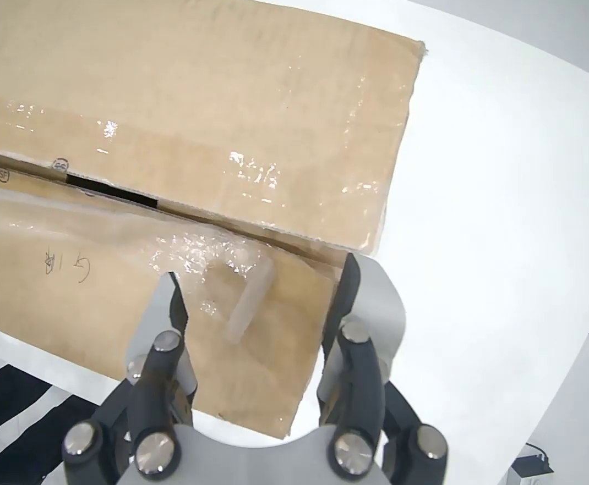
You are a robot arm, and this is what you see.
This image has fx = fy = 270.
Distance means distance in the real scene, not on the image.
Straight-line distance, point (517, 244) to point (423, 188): 12.4 centimetres.
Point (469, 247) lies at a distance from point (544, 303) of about 11.4 centimetres.
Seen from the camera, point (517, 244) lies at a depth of 31.0 centimetres.
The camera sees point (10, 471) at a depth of 45.8 centimetres.
